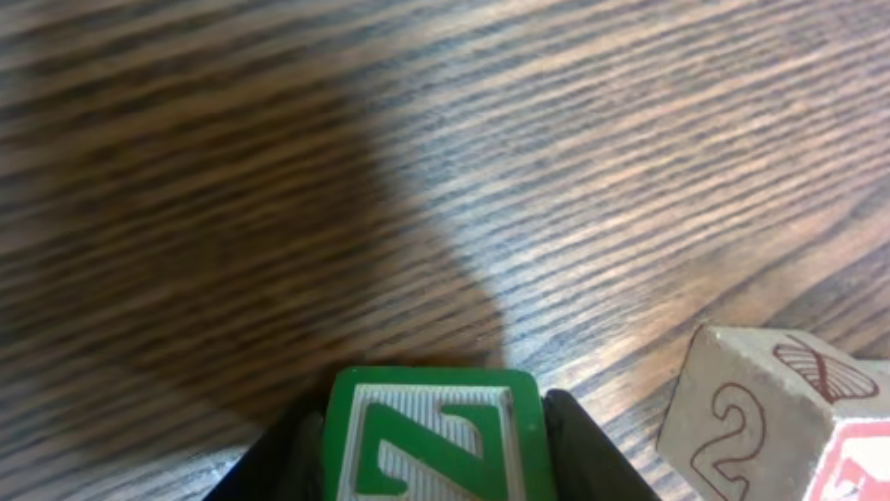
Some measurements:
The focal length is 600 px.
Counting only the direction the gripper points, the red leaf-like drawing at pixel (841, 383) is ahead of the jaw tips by 10 mm.
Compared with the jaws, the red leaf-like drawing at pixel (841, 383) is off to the right.
